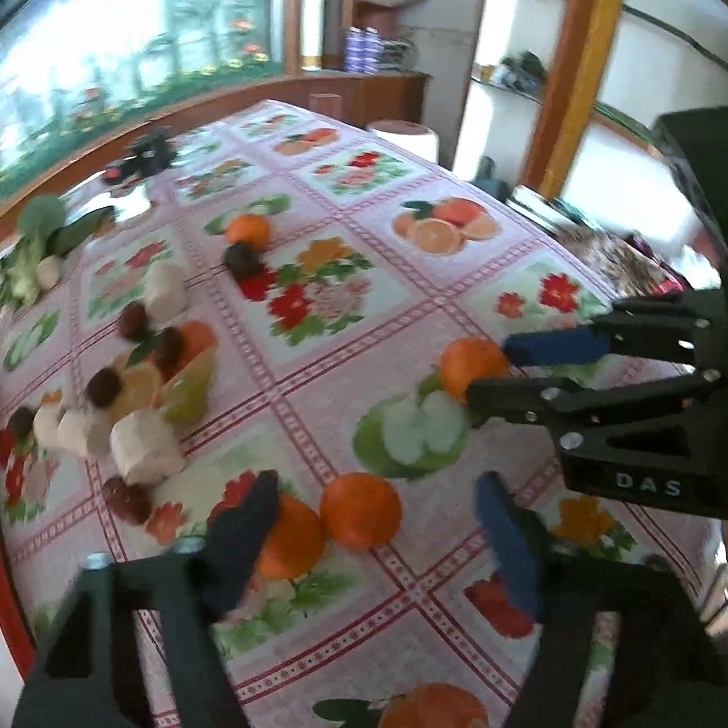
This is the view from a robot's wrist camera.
Verify: width of the orange @ (358, 507) > 5 centimeters? Return a boolean. false
From this vantage point, how far off is the orange @ (358, 507), in cm? 12.8 centimeters
